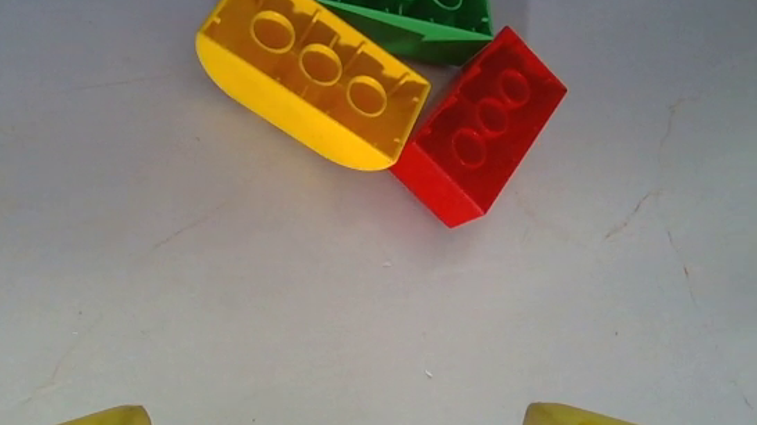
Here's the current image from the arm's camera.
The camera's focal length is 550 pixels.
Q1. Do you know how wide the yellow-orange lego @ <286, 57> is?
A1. Probably around 0.036 m.

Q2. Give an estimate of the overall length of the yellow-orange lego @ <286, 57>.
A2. Around 0.063 m long.

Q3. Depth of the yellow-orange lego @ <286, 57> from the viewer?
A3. 0.150 m, roughly.

